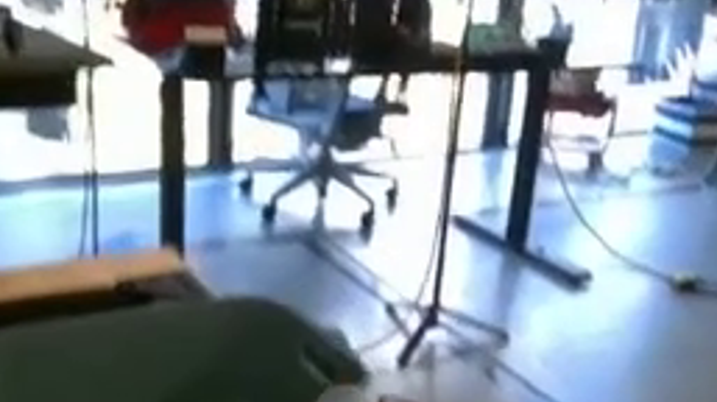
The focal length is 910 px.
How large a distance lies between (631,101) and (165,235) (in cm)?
288.9

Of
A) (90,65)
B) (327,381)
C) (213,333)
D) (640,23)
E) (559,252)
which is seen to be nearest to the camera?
(327,381)

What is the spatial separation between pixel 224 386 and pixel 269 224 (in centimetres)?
296.6

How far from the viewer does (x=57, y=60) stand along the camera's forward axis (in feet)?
3.285

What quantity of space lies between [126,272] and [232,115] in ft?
10.063

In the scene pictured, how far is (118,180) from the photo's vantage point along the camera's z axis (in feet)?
11.619

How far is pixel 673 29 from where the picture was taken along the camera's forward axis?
4812 millimetres

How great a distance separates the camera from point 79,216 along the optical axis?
3.222 meters

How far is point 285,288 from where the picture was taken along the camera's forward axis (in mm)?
2945

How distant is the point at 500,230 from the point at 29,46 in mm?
2759

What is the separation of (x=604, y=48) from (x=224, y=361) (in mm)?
4336

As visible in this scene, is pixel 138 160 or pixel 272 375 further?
pixel 138 160

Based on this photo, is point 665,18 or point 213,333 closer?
point 213,333

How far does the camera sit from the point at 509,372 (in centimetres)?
252.3

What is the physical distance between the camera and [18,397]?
499 millimetres

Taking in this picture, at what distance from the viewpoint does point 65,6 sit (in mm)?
3370

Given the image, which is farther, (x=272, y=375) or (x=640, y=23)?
(x=640, y=23)

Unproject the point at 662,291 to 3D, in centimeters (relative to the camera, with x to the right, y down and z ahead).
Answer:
(104.5, 31.8, 316.9)

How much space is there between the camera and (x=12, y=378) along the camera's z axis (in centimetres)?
49.5

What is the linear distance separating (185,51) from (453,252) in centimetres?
143.8

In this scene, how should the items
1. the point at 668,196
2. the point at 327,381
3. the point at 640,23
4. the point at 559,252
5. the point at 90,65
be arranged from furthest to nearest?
the point at 640,23
the point at 668,196
the point at 559,252
the point at 90,65
the point at 327,381

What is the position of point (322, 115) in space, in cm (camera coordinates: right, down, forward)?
(-14.4, -31.9, 348.0)

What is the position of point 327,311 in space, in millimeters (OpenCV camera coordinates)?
(-99, 346, 2804)
